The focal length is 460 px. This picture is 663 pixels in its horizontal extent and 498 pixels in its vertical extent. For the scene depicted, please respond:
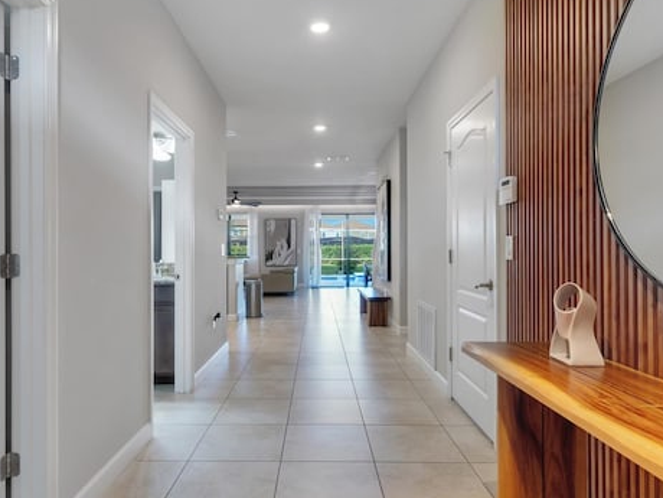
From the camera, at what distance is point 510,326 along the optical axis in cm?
249

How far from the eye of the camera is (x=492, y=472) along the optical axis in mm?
2403

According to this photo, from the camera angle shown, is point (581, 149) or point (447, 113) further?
point (447, 113)

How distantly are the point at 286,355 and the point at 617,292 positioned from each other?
3.99 m

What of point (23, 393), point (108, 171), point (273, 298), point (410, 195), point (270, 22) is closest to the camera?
point (23, 393)

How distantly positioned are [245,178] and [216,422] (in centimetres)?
839

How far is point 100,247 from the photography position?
2193 millimetres

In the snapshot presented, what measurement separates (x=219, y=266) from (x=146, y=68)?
2.53 meters

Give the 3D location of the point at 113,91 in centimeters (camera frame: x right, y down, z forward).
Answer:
(-114, -82, 237)

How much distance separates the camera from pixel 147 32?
9.44 ft

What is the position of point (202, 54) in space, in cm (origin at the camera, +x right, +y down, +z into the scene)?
(-112, -168, 399)

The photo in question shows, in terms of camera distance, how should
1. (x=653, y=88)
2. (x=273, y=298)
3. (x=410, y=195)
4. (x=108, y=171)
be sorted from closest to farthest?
(x=653, y=88)
(x=108, y=171)
(x=410, y=195)
(x=273, y=298)

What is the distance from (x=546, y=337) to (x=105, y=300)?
2106mm

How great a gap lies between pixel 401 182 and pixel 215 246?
2.79 m

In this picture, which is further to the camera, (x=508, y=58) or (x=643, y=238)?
(x=508, y=58)

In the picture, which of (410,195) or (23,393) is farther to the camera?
(410,195)

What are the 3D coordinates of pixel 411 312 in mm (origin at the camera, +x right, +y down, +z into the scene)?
(883, 712, 5167)

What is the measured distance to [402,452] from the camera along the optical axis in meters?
2.65

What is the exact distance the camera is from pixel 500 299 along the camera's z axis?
8.80ft

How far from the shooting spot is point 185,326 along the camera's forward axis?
12.1ft

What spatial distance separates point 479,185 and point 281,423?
2031mm

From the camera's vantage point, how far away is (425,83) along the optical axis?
4.47m

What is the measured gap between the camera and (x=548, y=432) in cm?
159
